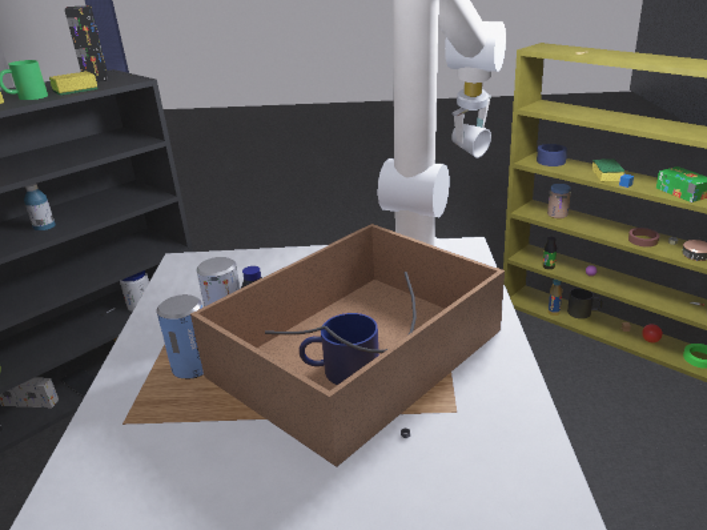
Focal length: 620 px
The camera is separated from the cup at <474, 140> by 59.0 inches.
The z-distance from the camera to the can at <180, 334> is 38.2 inches.
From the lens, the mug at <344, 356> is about 36.9 inches away.
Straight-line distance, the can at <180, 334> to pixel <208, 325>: 2.6 inches.
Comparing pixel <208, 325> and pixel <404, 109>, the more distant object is pixel <404, 109>.
